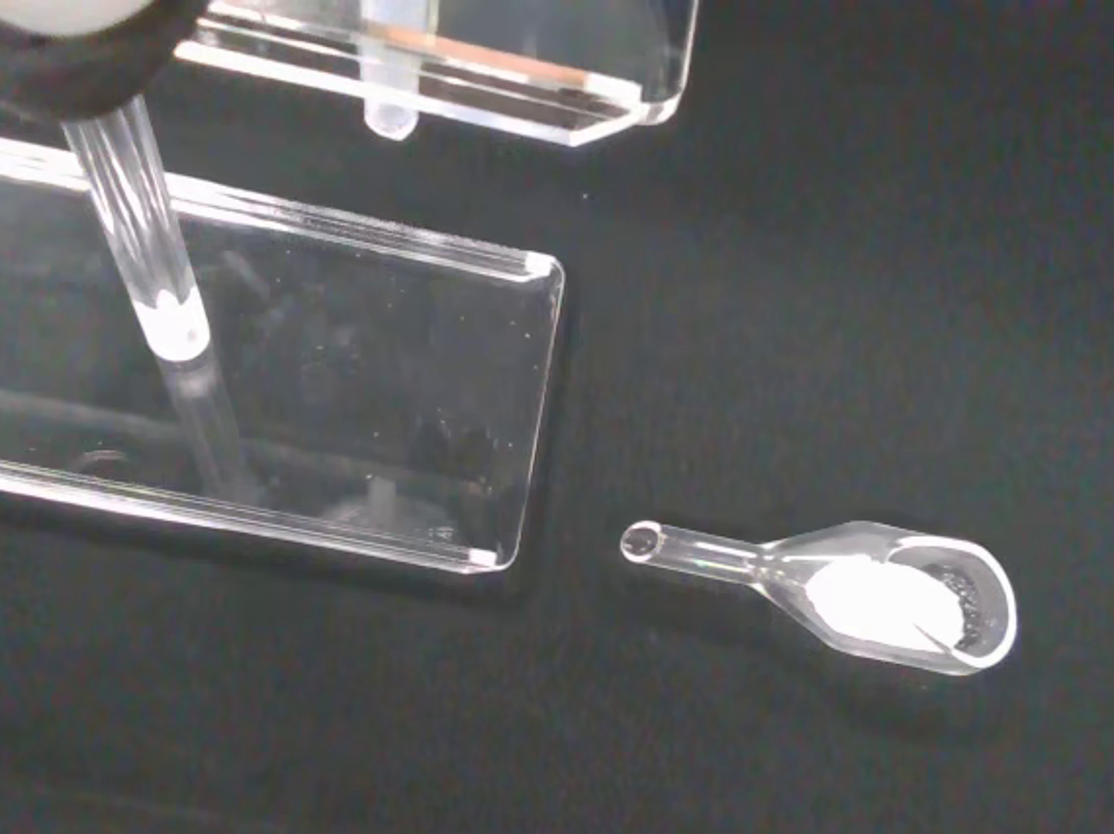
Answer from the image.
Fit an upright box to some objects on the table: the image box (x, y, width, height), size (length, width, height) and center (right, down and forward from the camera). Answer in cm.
1. glass weighing funnel: [621, 521, 395, 154]; [10.4, 3.3, 1.9]; [7.0, 4.4, 31.9] cm

